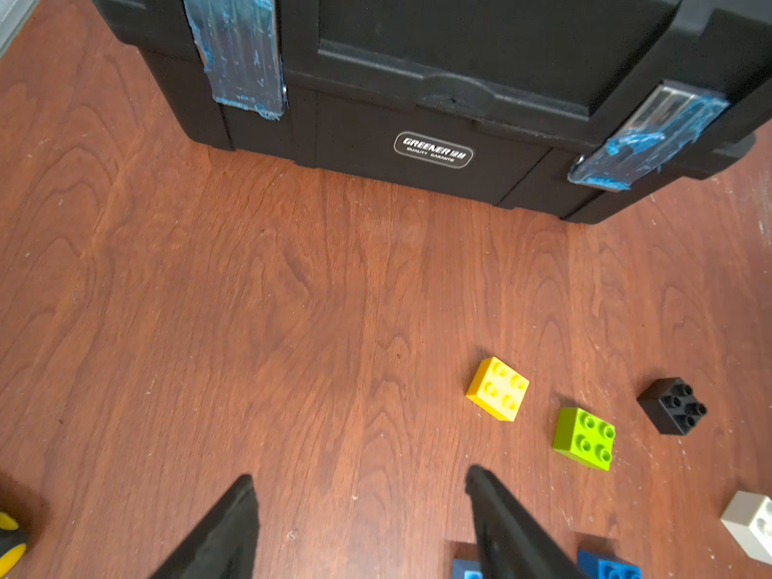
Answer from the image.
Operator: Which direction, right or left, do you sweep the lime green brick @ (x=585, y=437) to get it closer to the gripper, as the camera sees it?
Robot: left
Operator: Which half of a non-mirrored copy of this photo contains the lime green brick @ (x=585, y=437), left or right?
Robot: right
